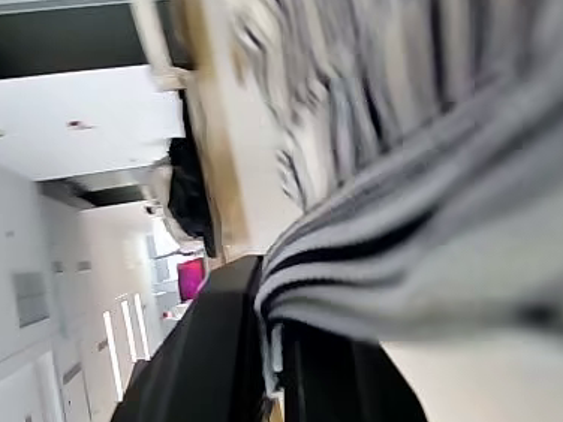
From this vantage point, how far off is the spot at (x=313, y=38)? Approx. 6.1 in
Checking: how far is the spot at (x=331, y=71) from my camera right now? Approx. 5.7 in
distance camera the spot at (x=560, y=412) Approx. 3.2 in
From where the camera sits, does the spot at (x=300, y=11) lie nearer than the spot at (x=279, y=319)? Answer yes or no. No
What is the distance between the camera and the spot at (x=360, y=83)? Approx. 5.0 in
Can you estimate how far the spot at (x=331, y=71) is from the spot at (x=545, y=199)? Approx. 3.3 in
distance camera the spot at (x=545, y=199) Approx. 3.1 in
